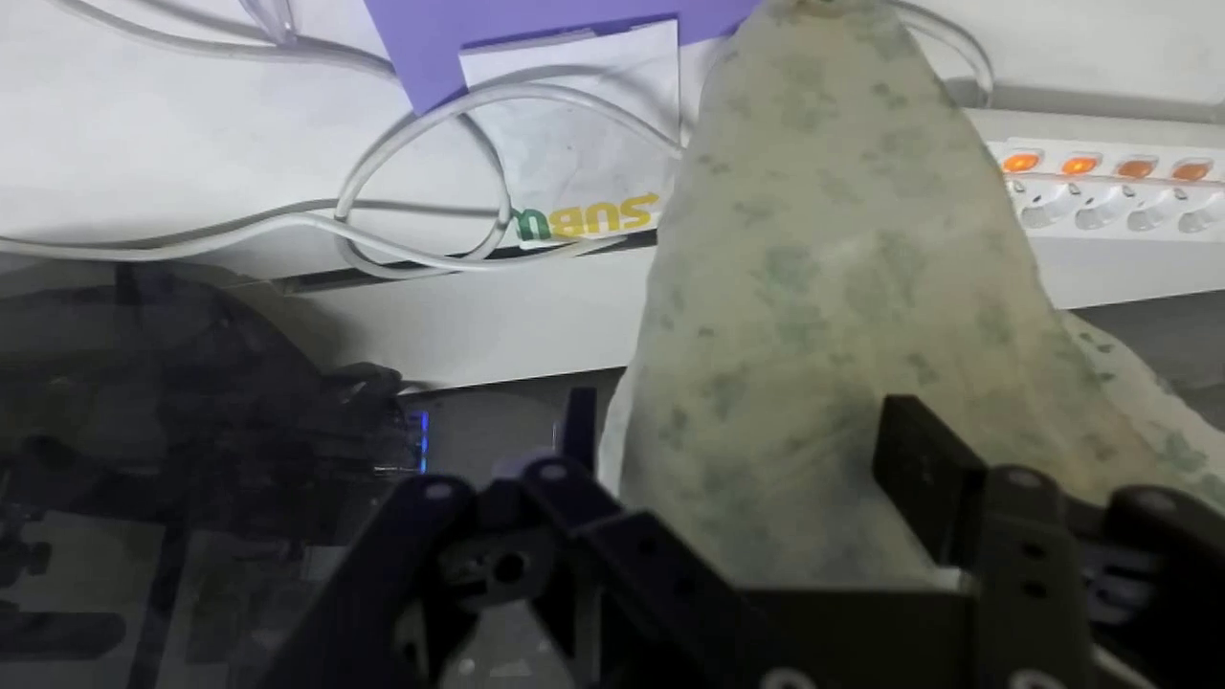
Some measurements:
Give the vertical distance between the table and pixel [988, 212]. 9.5 inches
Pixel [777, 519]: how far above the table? 12.5 inches
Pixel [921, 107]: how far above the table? 8.1 inches
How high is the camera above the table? 14.7 inches
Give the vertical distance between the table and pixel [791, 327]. 10.8 inches
